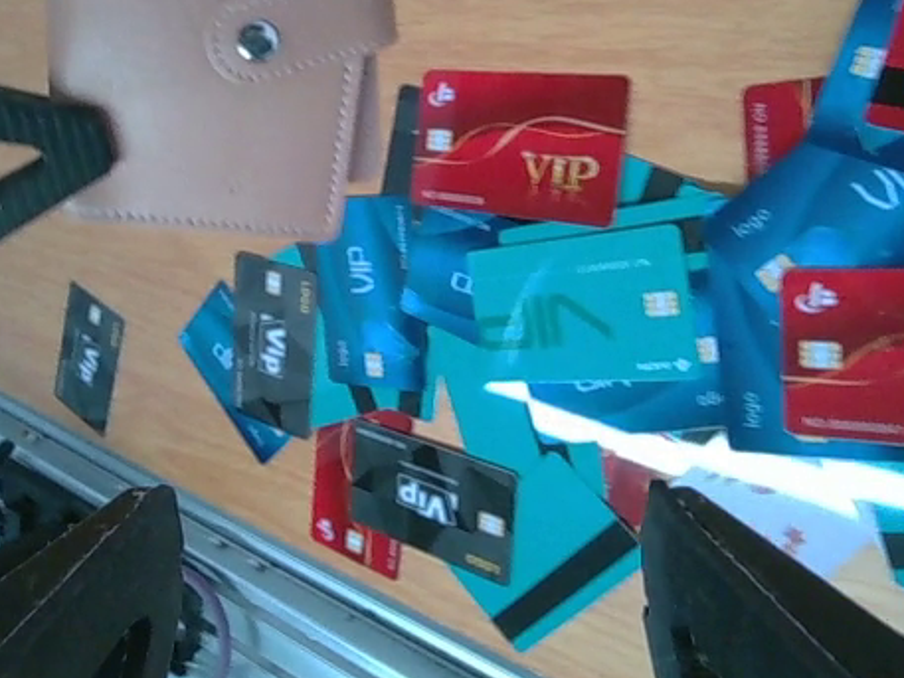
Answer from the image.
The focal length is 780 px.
- Would the teal credit card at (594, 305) be too wide to fit between fingers spread 4 cm apart? Reply YES or NO.
= YES.
- If someone slid the teal credit card over to the card holder at (220, 0), would it travel up or down in the frame?
= up
- Imagine the robot picked up the teal credit card and placed it at the card holder at (220, 0). Would it have moved the object closer to the camera or farther from the camera?
= closer
- If you use the card holder at (220, 0) as a reference, is the teal credit card on the left or the right in the photo?
= right
